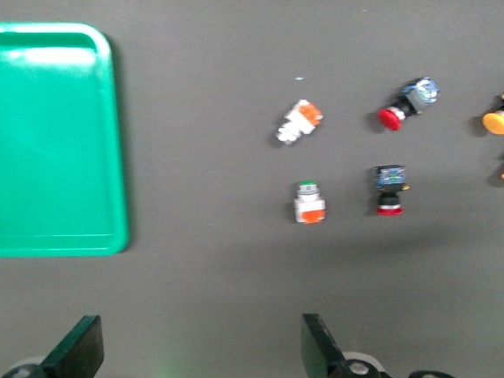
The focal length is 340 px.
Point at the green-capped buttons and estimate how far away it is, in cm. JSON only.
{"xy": [309, 204], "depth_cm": 52.0}
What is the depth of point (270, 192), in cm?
54.3
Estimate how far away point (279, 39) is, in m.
0.478
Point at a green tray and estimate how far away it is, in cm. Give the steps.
Position in the image: (28, 138)
Endpoints: (35, 23), (35, 256)
Apparent size = 256 − 23 = 233 px
True size ≈ 33.6 cm
Distance from the camera = focal length × true size / apparent size = 340 × 33.6 / 233 = 49.0 cm
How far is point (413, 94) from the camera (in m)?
0.476
